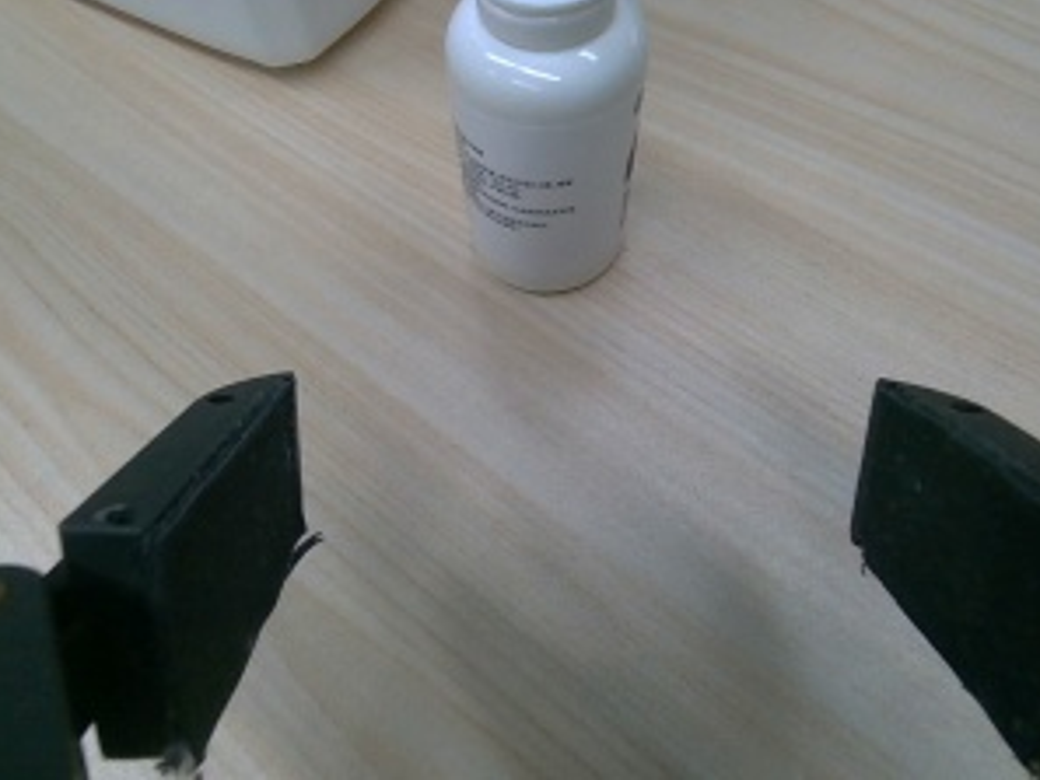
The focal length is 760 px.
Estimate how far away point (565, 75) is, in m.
0.11
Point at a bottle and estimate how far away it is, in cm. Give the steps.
Location: (544, 127)
Edge pixels: (453, 117), (639, 117)
Size in pixels = 639 − 453 = 186 px
Actual size ≈ 2.9 cm
Distance = focal length × actual size / size in pixels = 760 × 2.9 / 186 = 11.8 cm
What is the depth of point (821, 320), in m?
0.15
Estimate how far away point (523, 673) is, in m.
0.12
